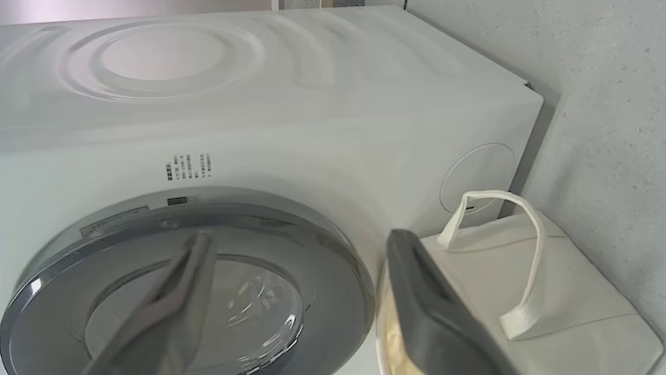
the surface at (424, 43) or the surface at (24, 337) in front:
the surface at (24, 337)
the surface at (429, 106) z-depth:
49 cm
the surface at (112, 60) vs the surface at (117, 254) closest:
the surface at (117, 254)
the surface at (112, 60) to the surface at (656, 121) dist:
60 cm
lens-to-surface at (154, 264) distance:
45 cm
viewer distance to the surface at (656, 121):
45 cm
